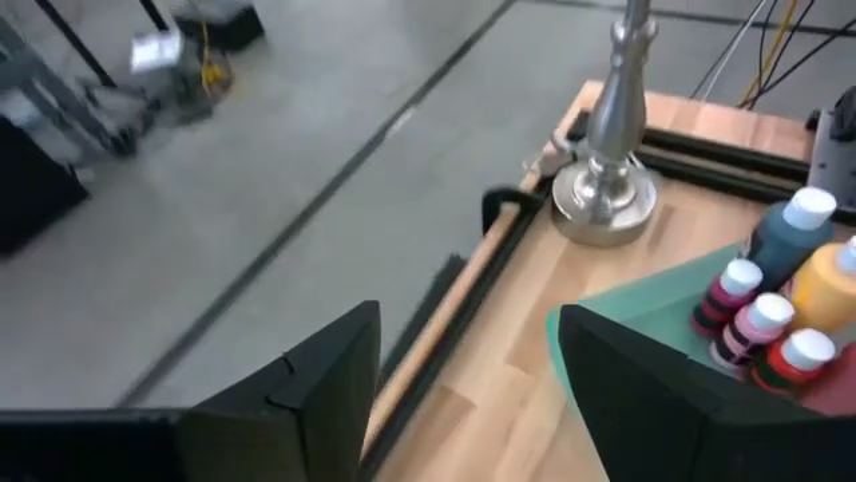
Operator: A person stands in front of the camera, facing it. Which of their hands, left or right, is nearer to the yellow bottle @ (819,289)? Return JSON.
Robot: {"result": "left"}
Operator: If a level laser beam moves upward across the image from its bottom, which of the white bottle cap @ (812,205) or the yellow bottle @ (819,289) does it cross first? Return JSON.
Robot: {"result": "the yellow bottle"}
Operator: Which has less clearance from the photo's top edge, the white bottle cap @ (812,205) or the red bottle @ (729,295)? Return JSON.
Robot: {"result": "the white bottle cap"}
